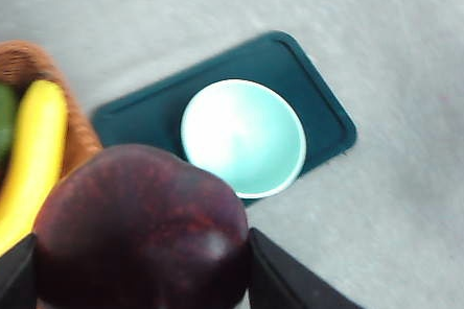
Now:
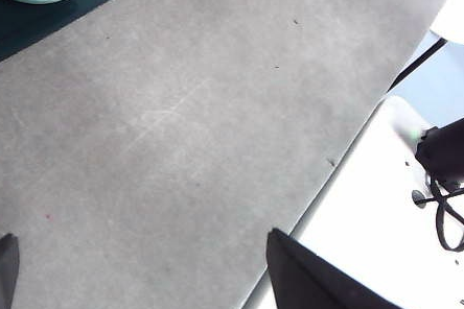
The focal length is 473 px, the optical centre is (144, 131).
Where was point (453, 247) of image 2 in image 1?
out of view
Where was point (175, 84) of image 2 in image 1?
[342, 265]
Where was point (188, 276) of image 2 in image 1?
out of view
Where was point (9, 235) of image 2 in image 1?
on the gripper
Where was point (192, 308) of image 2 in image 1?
out of view
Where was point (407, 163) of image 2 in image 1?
out of view
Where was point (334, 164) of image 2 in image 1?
out of view
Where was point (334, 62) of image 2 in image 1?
out of view
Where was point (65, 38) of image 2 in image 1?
[253, 215]
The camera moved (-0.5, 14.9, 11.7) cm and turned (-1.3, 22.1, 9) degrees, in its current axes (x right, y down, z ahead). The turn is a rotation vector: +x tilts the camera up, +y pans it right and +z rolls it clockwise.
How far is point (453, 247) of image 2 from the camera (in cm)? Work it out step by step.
Match in image 1: out of view, so can't triangulate
Estimated depth ≈ 47.7 cm
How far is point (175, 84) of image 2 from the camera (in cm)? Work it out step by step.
Match in image 1: (342, 265)
Lens distortion: small
With the camera's turn undone = (342, 265) rotated by (1.3, -22.1, -9) degrees = (165, 227)
Parallax in y = 227 − 84 = 143 px
Pixels from centre = 227 − 131 = 96 px
Depth = (focal length × move down − pixels from centre × move ahead) / parallax = (473 × 14.9 − 96 × 11.7) / 143 = (7047.7 − 1123.2) / 143 = 5924.5 / 143 = 41.4 cm
